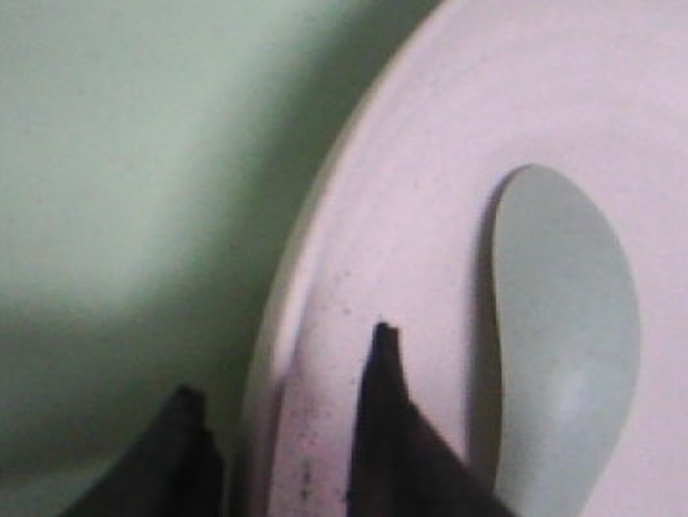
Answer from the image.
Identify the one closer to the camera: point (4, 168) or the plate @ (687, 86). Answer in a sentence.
That's point (4, 168).
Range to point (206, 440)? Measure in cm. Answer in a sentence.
I'd estimate 11.6cm.
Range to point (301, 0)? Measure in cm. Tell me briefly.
Close to 16.4cm.
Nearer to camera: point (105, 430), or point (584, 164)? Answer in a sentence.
Point (105, 430) is closer.
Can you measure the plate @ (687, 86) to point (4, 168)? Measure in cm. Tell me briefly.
15.5cm or so.
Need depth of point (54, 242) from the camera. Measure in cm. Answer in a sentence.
The depth is 13.3cm.
